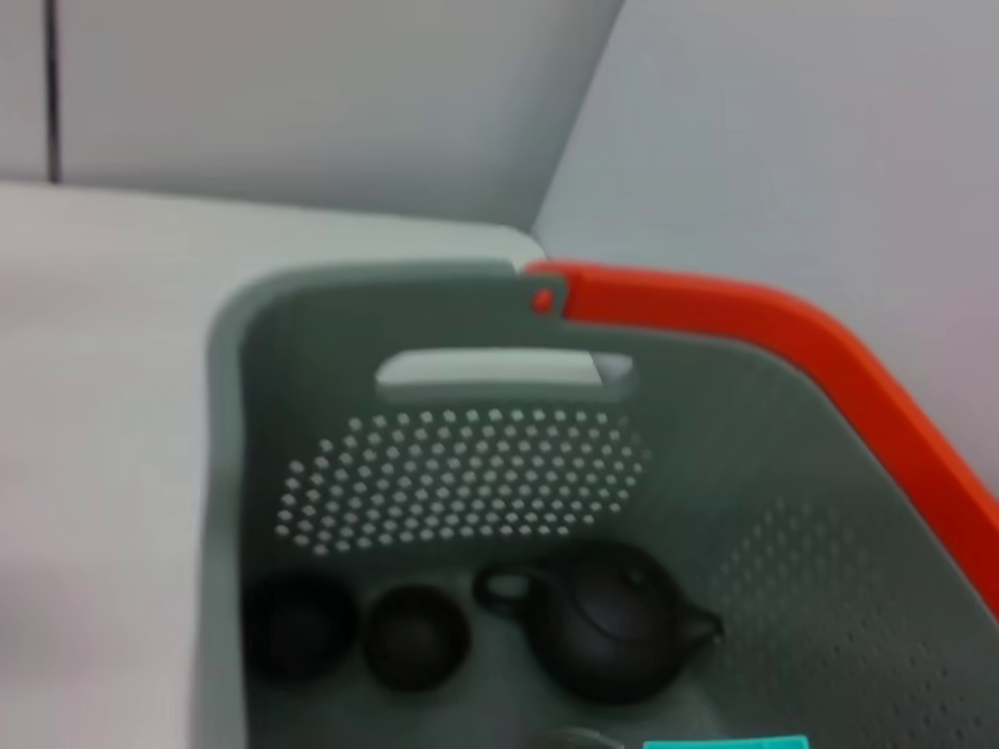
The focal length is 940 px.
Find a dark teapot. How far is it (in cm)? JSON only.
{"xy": [609, 623], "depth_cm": 41.8}
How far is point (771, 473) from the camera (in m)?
0.41
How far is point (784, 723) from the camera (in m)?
0.41
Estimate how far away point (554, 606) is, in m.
0.43
